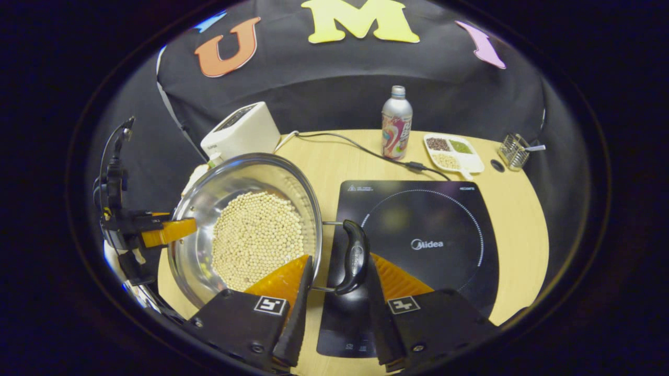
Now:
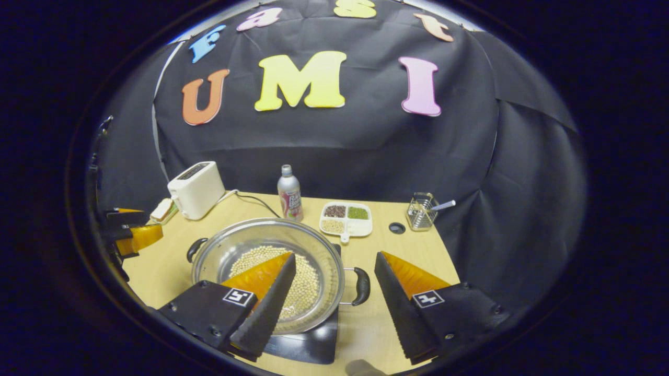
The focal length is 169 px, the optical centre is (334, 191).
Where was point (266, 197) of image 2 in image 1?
[347, 132]
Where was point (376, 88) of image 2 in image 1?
[447, 29]
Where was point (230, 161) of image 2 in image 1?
[282, 101]
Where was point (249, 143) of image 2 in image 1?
[306, 76]
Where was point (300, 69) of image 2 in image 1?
[358, 7]
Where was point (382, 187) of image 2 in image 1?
[463, 123]
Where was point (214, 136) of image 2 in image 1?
[253, 77]
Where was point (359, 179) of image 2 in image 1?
[443, 114]
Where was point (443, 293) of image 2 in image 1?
on the gripper
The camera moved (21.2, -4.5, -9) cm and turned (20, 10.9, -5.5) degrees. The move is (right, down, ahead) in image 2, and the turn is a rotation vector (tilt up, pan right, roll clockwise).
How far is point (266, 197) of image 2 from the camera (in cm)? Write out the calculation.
In image 1: (347, 132)
Lens distortion: too large to triangulate
Depth by eye ≈ 63.6 cm
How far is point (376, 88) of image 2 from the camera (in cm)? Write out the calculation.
In image 1: (447, 29)
Lens distortion: too large to triangulate
Depth by eye ≈ 47.7 cm
